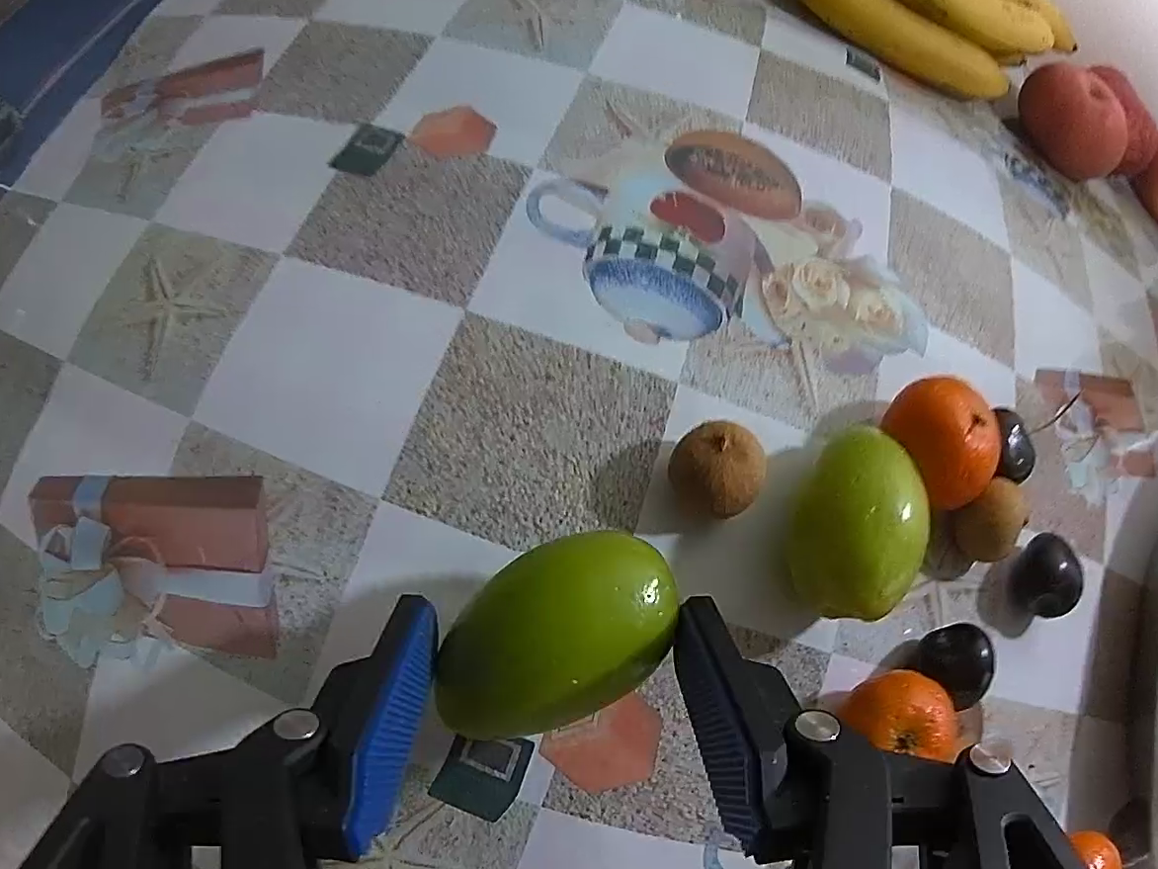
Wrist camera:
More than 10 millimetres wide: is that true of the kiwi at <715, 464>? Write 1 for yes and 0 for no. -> 1
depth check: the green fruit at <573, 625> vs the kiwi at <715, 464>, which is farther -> the kiwi
